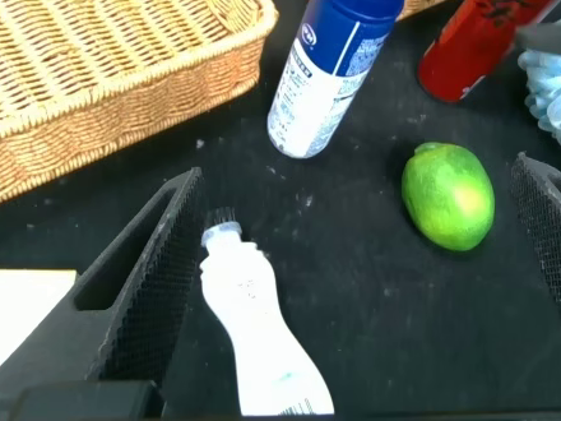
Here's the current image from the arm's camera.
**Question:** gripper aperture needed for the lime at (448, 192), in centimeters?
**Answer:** It's about 6.4 cm across.

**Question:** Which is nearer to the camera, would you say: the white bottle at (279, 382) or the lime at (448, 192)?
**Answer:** The white bottle is the nearer one.

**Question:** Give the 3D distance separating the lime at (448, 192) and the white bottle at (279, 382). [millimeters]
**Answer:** My estimate is 162 mm.

